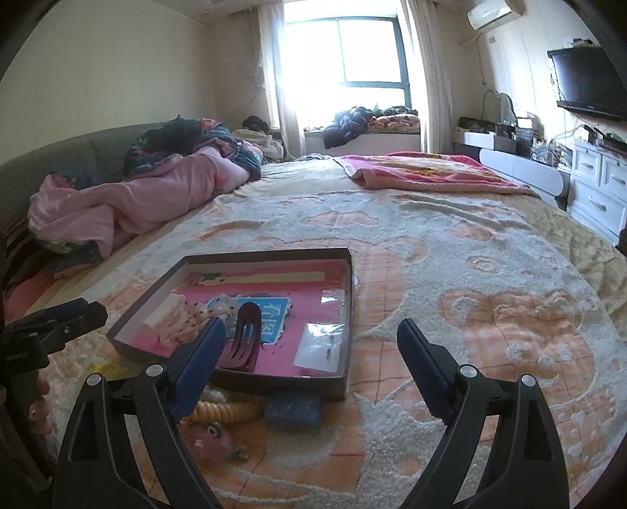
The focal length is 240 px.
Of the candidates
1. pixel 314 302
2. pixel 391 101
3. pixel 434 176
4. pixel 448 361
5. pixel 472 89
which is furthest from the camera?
pixel 391 101

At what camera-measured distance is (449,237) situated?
1.385ft

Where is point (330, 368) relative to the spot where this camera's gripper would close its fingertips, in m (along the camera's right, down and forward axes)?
(0.016, 0.061, 0.067)

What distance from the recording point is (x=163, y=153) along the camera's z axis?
1.045 meters

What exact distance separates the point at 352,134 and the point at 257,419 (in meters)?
2.802

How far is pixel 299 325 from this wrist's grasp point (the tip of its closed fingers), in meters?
0.150

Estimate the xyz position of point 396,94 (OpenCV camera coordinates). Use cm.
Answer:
(118.5, -226.6, 262.0)

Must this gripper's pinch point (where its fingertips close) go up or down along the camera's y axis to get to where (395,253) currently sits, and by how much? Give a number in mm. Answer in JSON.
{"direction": "up", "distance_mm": 43}

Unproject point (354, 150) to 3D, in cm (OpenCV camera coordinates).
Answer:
(50.0, -123.3, 254.3)

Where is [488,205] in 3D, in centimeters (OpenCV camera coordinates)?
(52.1, -15.3, 55.1)

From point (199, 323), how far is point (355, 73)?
3.556m

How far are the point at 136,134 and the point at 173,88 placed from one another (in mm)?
902

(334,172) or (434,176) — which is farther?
(334,172)

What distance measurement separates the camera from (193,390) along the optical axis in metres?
0.071

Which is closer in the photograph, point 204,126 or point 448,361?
point 448,361

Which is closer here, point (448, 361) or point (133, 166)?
point (448, 361)

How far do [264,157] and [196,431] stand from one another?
7.367 feet

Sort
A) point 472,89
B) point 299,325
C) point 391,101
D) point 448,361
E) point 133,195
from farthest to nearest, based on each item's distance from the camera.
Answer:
point 391,101
point 472,89
point 133,195
point 299,325
point 448,361

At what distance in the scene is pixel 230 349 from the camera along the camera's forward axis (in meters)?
0.241

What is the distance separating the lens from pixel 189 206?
81.2 cm

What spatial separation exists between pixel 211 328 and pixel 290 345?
0.162 m

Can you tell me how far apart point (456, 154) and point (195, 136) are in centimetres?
269.6

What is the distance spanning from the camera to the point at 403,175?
2.526 ft

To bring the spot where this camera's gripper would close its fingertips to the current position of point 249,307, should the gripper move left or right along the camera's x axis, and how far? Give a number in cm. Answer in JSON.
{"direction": "left", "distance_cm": 7.4}

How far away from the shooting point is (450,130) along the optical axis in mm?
2188

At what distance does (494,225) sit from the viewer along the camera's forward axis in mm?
433

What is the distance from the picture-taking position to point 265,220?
61.5 centimetres
